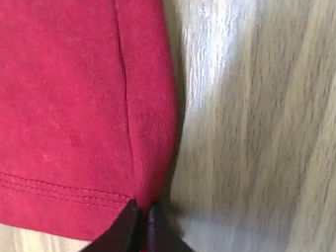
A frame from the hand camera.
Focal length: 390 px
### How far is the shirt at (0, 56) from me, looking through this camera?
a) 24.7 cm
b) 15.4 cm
b

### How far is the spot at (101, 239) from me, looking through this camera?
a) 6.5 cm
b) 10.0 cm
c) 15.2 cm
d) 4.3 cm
b

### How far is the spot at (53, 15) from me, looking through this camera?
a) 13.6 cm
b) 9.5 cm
a

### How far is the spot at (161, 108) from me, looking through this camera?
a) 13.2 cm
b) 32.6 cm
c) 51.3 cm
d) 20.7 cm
a

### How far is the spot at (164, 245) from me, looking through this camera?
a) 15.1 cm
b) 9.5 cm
b

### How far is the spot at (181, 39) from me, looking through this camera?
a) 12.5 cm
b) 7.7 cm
a

